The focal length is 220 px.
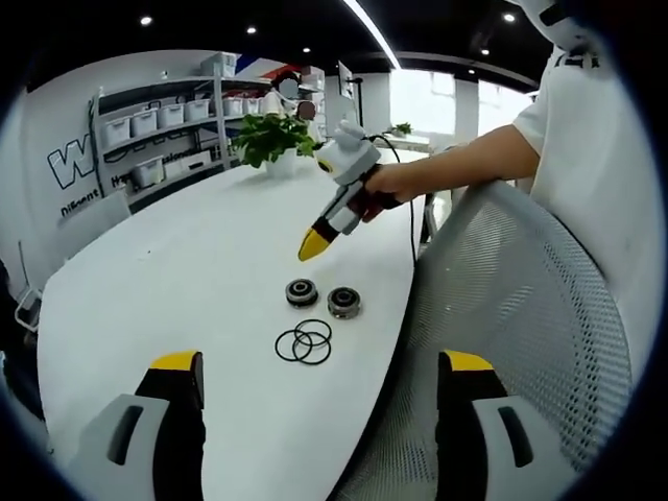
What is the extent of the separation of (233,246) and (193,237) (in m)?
0.157

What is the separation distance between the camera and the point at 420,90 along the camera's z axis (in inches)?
155.27

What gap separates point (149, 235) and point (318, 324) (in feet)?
2.115

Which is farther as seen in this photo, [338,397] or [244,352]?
[244,352]

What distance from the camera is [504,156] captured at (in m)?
0.214

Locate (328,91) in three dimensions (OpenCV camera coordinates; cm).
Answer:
(-5.3, -423.4, 460.5)

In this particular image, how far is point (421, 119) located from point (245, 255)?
18.488ft

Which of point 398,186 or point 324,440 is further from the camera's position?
point 398,186

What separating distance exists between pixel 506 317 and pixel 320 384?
0.612 feet

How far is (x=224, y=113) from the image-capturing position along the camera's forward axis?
83.15 inches

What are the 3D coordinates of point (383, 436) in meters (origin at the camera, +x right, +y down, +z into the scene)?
(0.050, 0.170, 0.150)

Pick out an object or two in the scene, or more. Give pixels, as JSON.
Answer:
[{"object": "rings", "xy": [304, 342]}]

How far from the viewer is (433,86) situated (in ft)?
12.268

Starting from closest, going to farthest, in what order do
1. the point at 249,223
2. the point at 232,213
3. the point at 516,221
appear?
1. the point at 516,221
2. the point at 249,223
3. the point at 232,213

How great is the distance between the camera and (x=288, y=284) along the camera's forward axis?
0.302m

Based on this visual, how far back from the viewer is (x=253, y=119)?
772 millimetres

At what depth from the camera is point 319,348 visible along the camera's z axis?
0.236 m

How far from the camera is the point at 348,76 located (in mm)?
1685
